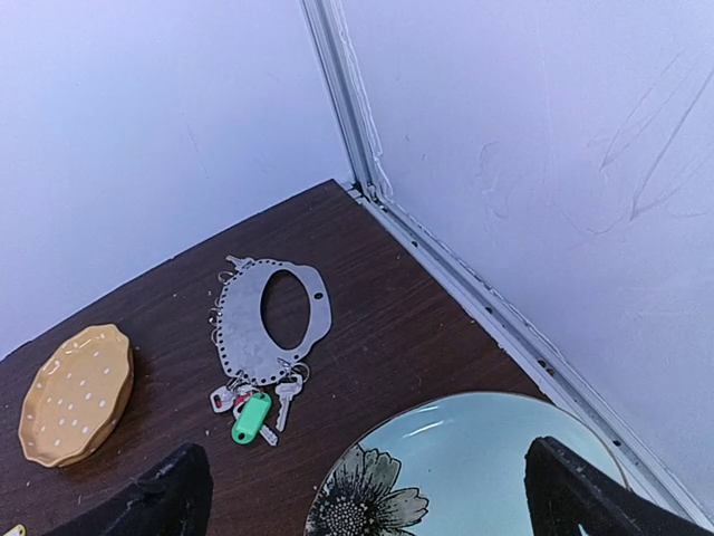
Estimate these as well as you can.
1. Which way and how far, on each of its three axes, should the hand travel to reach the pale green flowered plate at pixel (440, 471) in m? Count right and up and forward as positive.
0.048, -0.119, 0.082
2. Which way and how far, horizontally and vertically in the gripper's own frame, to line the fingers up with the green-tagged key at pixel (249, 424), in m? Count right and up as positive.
-0.092, -0.141
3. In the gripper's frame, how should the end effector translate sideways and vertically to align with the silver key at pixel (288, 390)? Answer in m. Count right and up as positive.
-0.063, -0.128
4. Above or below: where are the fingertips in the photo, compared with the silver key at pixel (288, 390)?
below
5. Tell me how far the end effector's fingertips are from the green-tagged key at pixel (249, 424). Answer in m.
0.220
